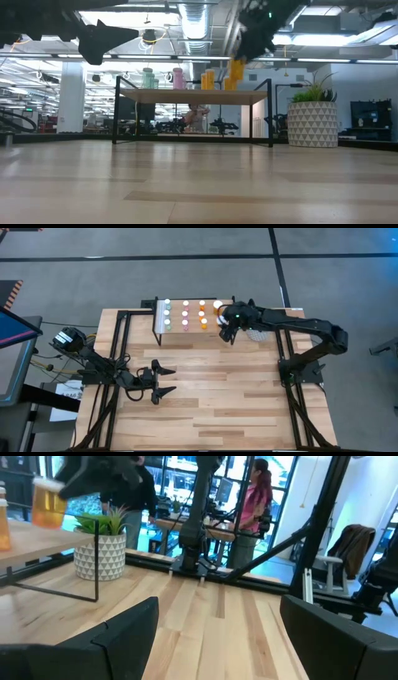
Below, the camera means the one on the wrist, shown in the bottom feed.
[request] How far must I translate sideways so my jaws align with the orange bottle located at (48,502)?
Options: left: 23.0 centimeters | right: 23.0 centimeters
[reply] left: 23.0 centimeters
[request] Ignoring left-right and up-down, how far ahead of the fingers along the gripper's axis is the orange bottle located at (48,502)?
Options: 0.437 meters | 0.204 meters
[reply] 0.204 meters
